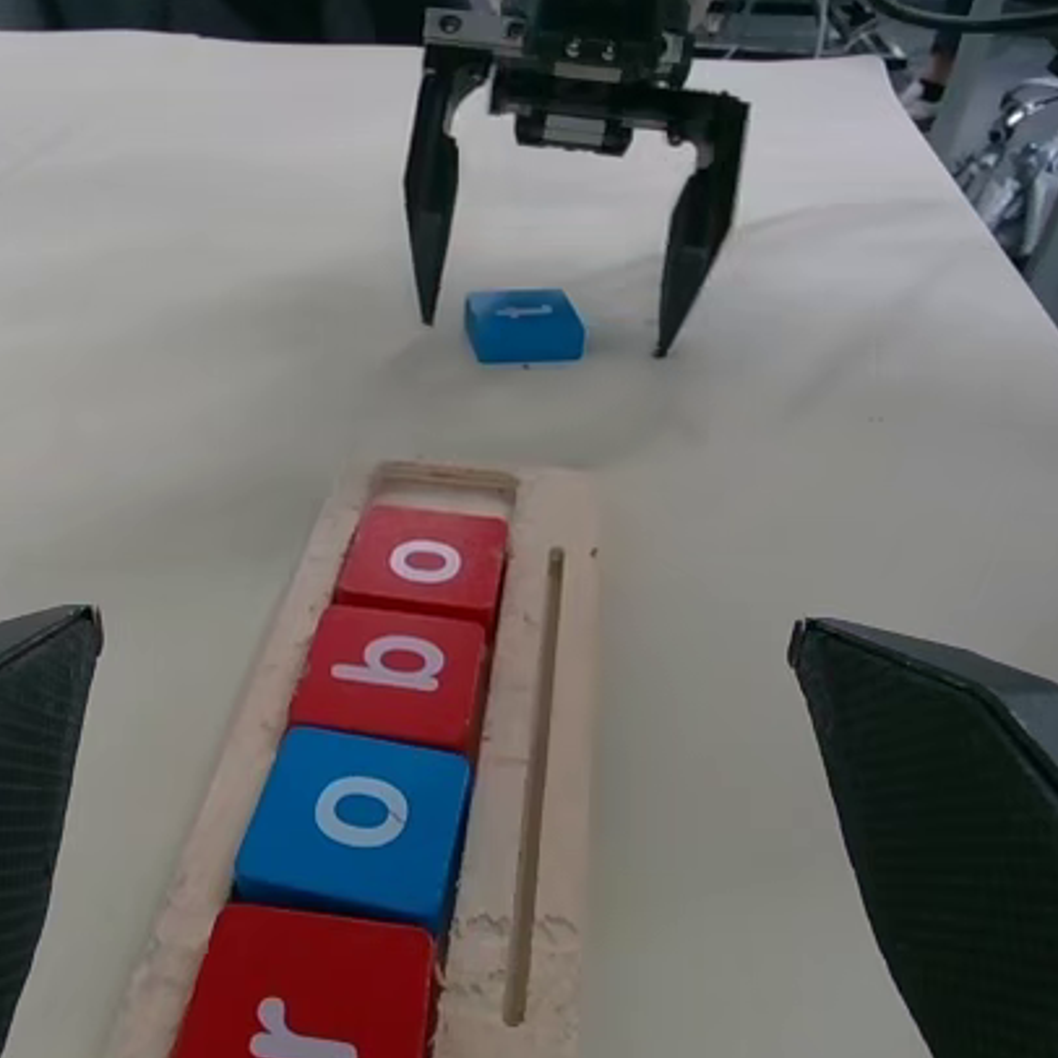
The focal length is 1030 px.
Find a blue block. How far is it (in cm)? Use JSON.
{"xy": [355, 832], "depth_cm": 15.5}
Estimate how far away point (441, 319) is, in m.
0.328
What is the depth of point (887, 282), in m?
0.354
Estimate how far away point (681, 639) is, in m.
0.208
